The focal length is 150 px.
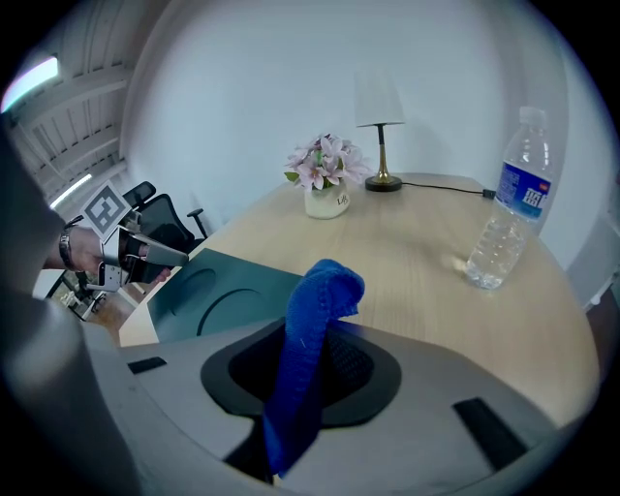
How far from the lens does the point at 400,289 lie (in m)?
0.17

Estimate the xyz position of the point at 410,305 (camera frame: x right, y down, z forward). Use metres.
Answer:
(0.129, 0.074, 0.153)

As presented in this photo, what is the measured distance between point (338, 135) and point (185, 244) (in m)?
1.52

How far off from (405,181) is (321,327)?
0.62 metres

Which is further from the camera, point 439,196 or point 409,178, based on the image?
point 409,178

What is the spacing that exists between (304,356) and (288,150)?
2.918ft

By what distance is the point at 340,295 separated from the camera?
0.325 ft

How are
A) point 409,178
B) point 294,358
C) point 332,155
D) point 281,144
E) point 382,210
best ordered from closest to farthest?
point 294,358, point 332,155, point 382,210, point 409,178, point 281,144

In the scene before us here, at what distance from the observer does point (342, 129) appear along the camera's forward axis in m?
0.56

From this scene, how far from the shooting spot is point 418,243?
0.750ft

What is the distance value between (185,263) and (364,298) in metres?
0.30

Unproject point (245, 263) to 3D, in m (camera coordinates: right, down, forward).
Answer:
(-0.084, 0.021, 0.185)

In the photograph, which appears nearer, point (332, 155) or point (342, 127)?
point (332, 155)

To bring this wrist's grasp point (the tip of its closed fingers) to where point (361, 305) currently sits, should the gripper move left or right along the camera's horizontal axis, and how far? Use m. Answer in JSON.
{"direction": "right", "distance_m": 0.076}

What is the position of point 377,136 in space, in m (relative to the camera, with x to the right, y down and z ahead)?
(0.307, -0.492, 0.514)

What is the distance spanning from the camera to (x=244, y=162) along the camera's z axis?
86.1 centimetres

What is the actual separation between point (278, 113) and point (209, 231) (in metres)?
1.49

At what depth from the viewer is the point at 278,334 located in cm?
8.4

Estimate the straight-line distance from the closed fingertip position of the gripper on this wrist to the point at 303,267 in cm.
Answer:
14.6

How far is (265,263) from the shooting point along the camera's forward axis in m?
0.28

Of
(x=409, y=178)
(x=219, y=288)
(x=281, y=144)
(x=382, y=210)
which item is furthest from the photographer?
(x=281, y=144)

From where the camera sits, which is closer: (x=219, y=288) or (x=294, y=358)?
(x=294, y=358)

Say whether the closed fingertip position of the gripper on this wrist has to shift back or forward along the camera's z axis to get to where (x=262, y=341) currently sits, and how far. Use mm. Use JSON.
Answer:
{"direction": "back", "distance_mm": 37}

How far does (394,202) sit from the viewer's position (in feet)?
1.19

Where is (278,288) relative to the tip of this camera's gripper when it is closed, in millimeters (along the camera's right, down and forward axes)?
(-23, -11, 36)

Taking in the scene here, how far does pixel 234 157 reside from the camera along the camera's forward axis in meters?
0.86

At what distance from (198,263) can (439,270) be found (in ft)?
1.28
